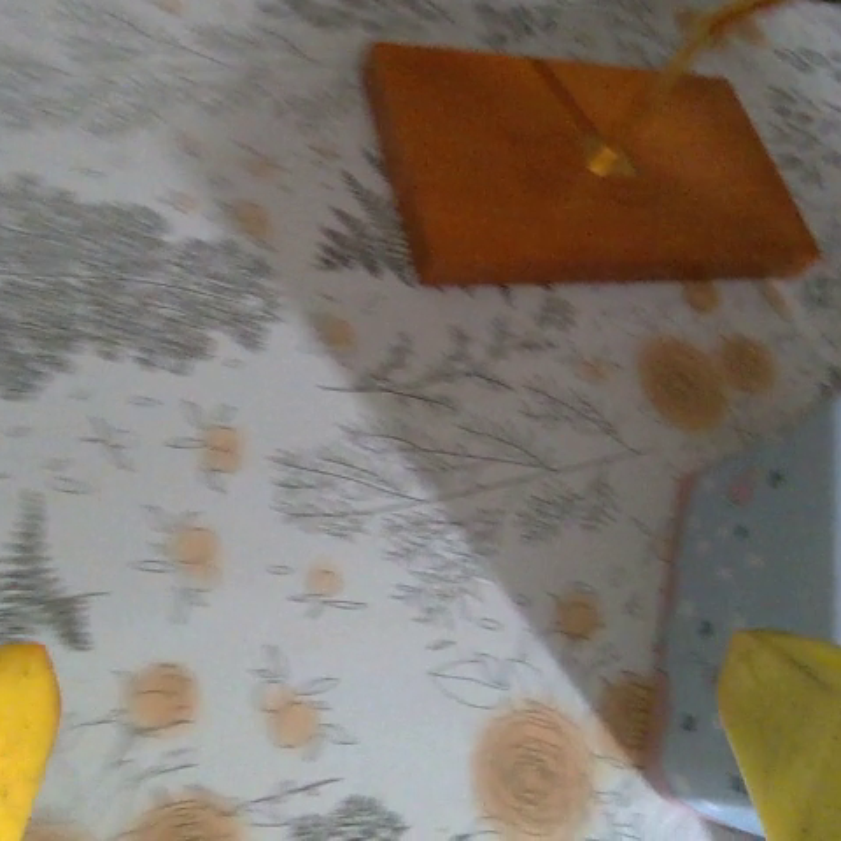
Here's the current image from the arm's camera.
Prompt: If I add a logo on one half, which half makes it overlap the part of the pale blue rectangular cartoon-printed tin @ 801,535, left or right?
Response: Right

Prompt: Which gripper side, left or right, should face away from the orange-brown wooden block @ 501,202 for a sideways push, as the camera sees it?
Response: Left

